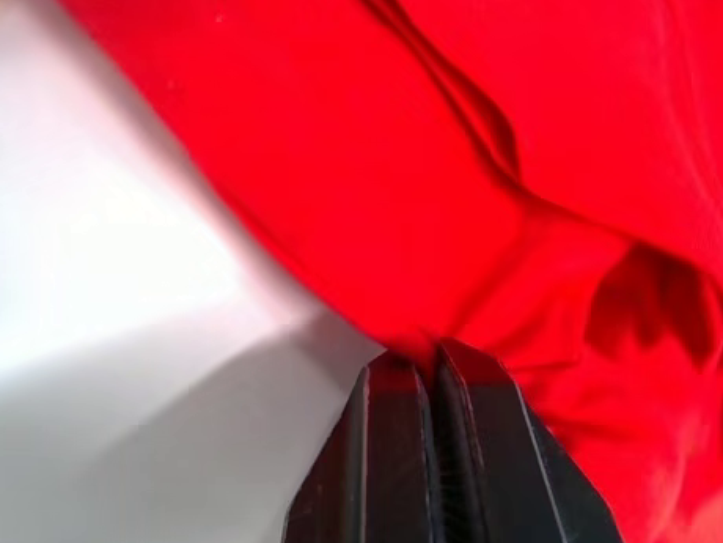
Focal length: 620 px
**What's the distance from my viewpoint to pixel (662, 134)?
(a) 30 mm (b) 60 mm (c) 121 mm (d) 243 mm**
(c)

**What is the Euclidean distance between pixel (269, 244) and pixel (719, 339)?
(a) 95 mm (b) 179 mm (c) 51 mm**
(a)

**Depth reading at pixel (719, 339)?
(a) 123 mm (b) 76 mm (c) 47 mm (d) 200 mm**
(a)

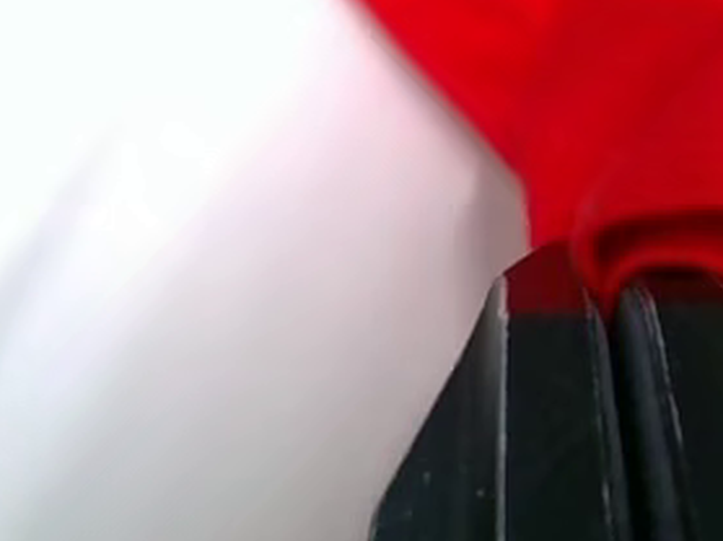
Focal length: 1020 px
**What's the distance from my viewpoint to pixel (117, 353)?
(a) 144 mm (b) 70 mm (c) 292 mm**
(a)

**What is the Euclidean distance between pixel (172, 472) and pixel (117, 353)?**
19 mm.

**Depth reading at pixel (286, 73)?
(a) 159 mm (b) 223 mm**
(a)

